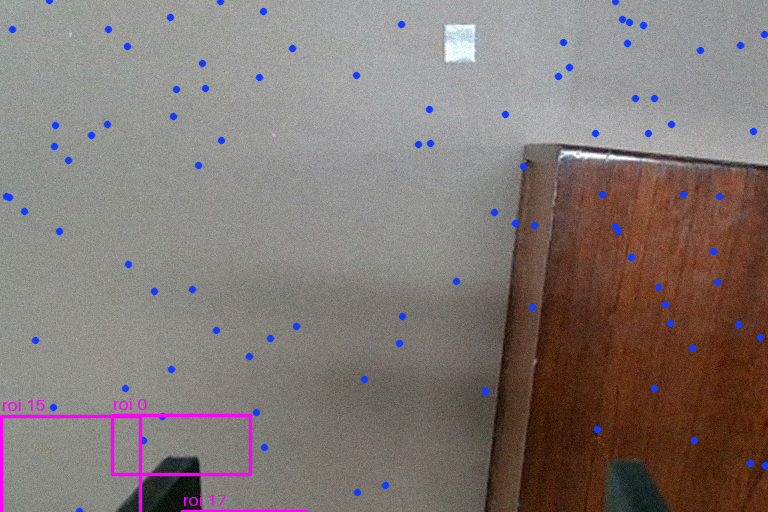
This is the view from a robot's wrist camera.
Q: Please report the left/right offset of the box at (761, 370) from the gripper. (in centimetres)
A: right by 17.4 centimetres
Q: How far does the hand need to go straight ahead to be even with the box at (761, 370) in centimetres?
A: ~19.1 centimetres
